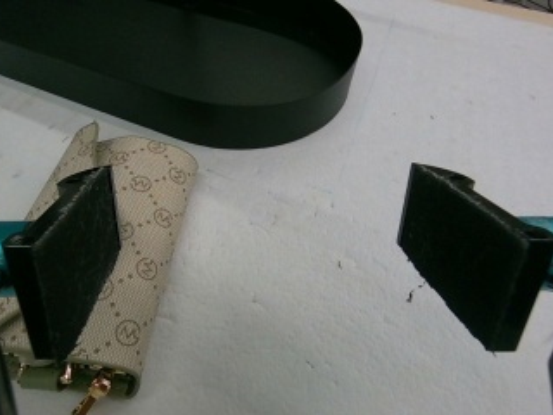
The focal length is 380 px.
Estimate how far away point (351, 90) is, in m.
0.245
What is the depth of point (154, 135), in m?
0.214
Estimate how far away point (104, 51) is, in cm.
26.6
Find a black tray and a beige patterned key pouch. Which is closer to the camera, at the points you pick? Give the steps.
Black tray: at (223, 73), depth ≈ 25.2 cm
Beige patterned key pouch: at (154, 168), depth ≈ 16.7 cm
Depths: 16.7 < 25.2
Answer: beige patterned key pouch
